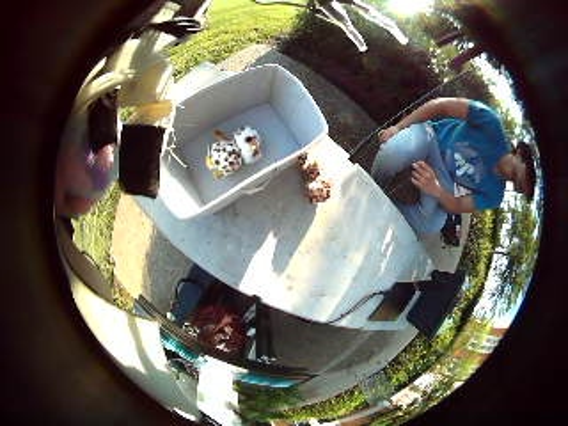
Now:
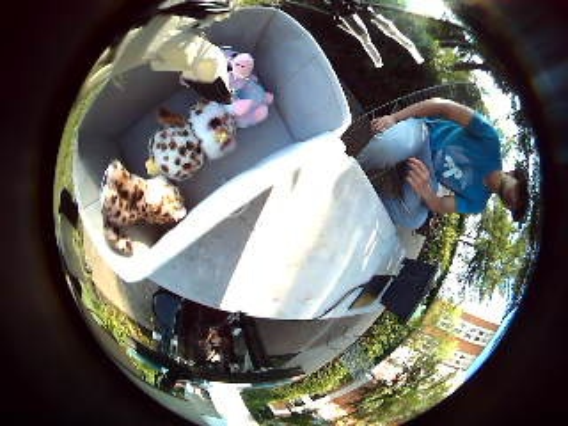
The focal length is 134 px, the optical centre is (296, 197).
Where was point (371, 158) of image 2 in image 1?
[381, 167]
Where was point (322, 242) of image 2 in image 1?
[333, 234]
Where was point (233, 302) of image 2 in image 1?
[251, 285]
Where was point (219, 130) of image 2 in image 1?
[251, 144]
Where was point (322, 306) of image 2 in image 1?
[337, 307]
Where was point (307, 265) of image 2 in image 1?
[320, 256]
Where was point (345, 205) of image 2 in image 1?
[352, 202]
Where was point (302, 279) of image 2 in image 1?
[315, 270]
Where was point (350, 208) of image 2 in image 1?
[359, 206]
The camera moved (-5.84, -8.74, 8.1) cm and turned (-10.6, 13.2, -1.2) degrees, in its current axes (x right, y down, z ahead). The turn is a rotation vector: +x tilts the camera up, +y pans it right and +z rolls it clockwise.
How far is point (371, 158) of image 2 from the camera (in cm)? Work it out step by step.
Same point in image 1: (381, 167)
Lens distortion: too large to triangulate
Estimated depth ≈ 54.9 cm
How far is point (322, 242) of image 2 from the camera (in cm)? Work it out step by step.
Same point in image 1: (333, 234)
Lens distortion: small
With the camera's turn undone = (333, 234) rotated by (10.6, -13.2, 1.2) degrees = (300, 208)
Parallax in y = 208 - 242 = -34 px
Pixels from centre = 208 - 197 = 11 px
Depth = (focal length × move down - pixels from centre × move ahead) / parallax = (134 × (-8.74) - 11 × 8.1) / (-34) = (-1171.16 - 89.1) / (-34) = -1260.26 / (-34) = 37.1 cm
